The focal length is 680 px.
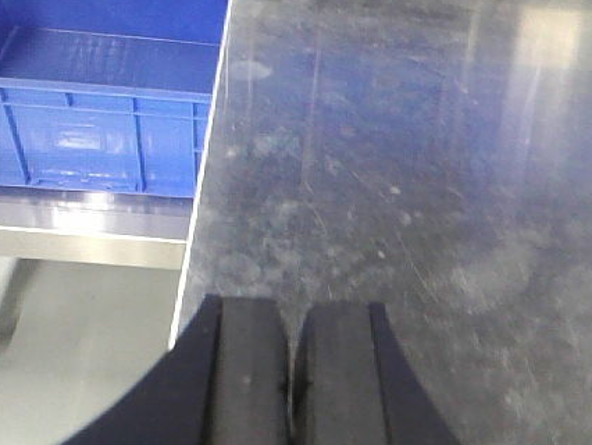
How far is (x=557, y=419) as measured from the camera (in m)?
0.267

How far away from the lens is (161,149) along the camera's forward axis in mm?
788

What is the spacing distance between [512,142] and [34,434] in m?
0.947

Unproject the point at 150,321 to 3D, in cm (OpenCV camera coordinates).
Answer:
(-25.6, 17.4, 121.5)

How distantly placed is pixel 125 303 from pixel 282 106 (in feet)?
3.086

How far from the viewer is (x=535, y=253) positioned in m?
0.318

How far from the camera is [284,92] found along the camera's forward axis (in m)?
0.373

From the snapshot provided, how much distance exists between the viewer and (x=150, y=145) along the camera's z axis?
781mm

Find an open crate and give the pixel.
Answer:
(56, 74)

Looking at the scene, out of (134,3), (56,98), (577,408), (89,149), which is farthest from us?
(134,3)

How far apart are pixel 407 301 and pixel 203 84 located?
76.4 centimetres

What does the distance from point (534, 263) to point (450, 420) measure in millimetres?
90

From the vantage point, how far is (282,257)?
0.304 metres

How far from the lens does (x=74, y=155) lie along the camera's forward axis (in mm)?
797

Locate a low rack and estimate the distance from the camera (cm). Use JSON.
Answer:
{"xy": [28, 227], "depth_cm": 79.7}

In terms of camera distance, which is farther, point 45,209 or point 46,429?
point 46,429

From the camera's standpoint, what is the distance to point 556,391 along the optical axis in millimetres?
275

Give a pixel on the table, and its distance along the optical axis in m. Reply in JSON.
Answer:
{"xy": [473, 171], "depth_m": 0.348}

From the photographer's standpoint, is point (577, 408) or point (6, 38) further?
point (6, 38)

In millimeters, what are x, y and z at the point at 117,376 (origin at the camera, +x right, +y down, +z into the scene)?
(-295, 253, 1145)
